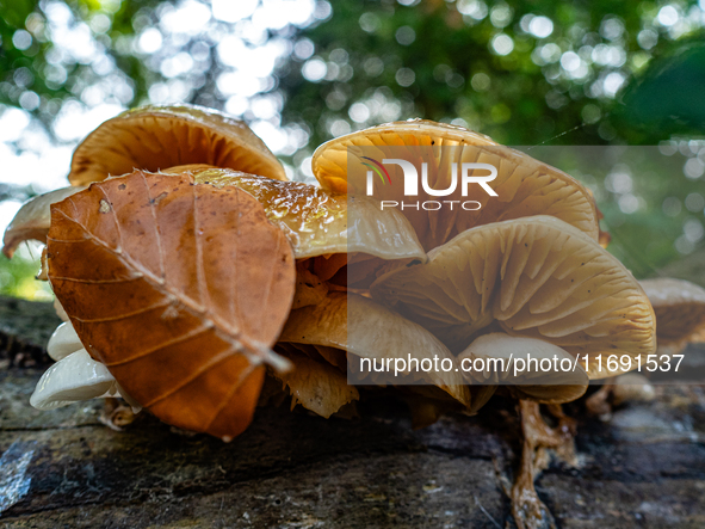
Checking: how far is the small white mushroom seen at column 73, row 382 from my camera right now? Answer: ~12.2 centimetres.
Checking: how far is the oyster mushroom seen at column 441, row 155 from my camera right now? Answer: ~14.4 centimetres.
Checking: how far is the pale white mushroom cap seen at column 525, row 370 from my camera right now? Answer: ~13.2 centimetres.
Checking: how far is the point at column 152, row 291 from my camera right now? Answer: ~9.9 centimetres.
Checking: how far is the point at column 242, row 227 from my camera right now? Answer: ~10.8 centimetres.
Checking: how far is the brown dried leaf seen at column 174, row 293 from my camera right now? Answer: ~9.8 centimetres.
